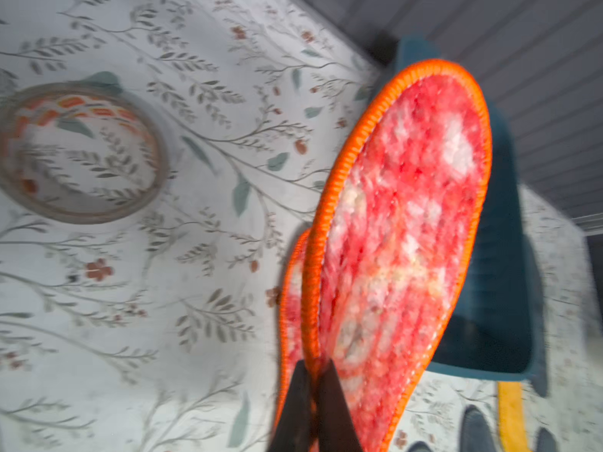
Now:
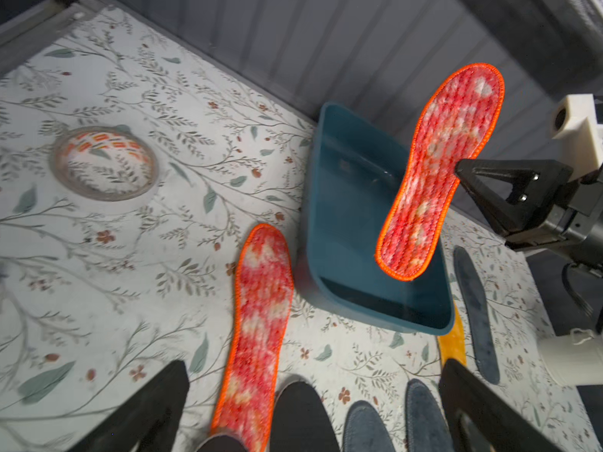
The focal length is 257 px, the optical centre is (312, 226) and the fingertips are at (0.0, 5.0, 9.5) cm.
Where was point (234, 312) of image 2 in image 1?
[279, 358]
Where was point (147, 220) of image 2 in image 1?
[156, 235]
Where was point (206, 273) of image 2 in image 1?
[242, 308]
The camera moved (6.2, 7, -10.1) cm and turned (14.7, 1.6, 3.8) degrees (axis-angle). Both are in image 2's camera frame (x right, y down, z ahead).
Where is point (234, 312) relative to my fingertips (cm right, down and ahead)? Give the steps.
Same point in image 1: (279, 358)
Lens distortion: small
With the camera's turn undone = (279, 358) rotated by (-14.7, -1.6, -3.8) degrees = (278, 460)
Disparity in y = 460 - 312 = 148 px
Pixels from centre = 460 - 226 = 234 px
Depth = (focal length * move down - pixels from centre * move ahead) / disparity = (257 * 7 - 234 * (-10.1)) / 148 = (1799 - (-2363.4)) / 148 = 4162.4 / 148 = 28.1 cm
Right of the camera ~ -8.5 cm
Down from the camera ~ 8.7 cm
From the fingertips = (right, down, depth) - fingertips = (-8.5, 8.7, 28.1) - (0.0, 5.0, 9.5) = (-8.5, 3.7, 18.6) cm
If I closed now, would that point be between the fingertips? no
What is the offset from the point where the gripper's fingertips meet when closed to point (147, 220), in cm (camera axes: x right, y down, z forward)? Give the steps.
Same point in image 1: (156, 235)
Lens distortion: small
With the camera's turn undone = (156, 235) rotated by (-14.7, -1.6, -3.8) degrees = (141, 315)
Disparity in y = 315 - 220 = 95 px
Pixels from centre = 315 - 226 = 89 px
Depth = (focal length * move down - pixels from centre * move ahead) / disparity = (257 * 7 - 89 * (-10.1)) / 95 = (1799 - (-898.9)) / 95 = 2697.9 / 95 = 28.4 cm
Right of the camera = (x - centre x) * depth / focal length = (147 - 312) * 28.4 / 257 = -18.2 cm
Down from the camera = (y - centre y) * depth / focal length = (220 - 226) * 28.4 / 257 = -0.7 cm
From the fingertips = (right, down, depth) - fingertips = (-18.2, -0.7, 28.4) - (0.0, 5.0, 9.5) = (-18.2, -5.7, 18.9) cm
If I closed now, would that point be between the fingertips? no
